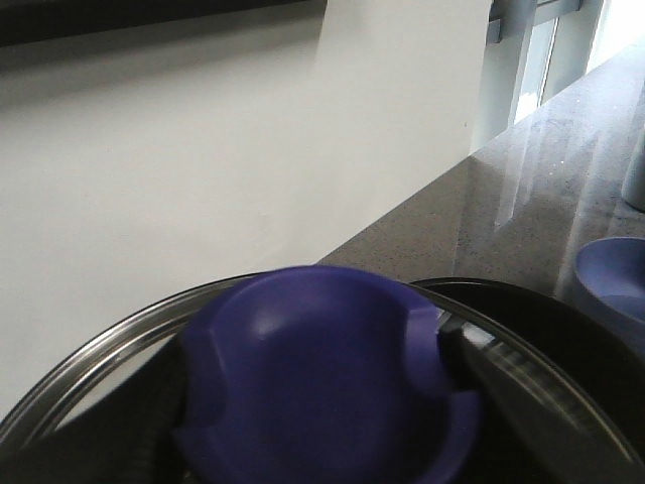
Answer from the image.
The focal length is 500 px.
What depth does the camera see the spot at x=250, y=285 at?
A) 0.110 m B) 0.053 m C) 0.026 m
A
hey which is further back, the spot at x=20, y=166 or the spot at x=598, y=461
A) the spot at x=598, y=461 B) the spot at x=20, y=166
B
What depth does the camera see the spot at x=528, y=366 at?
A) 0.398 m B) 0.188 m
B
which one is more distant the spot at x=284, y=117 or the spot at x=134, y=462
A) the spot at x=284, y=117 B) the spot at x=134, y=462
A
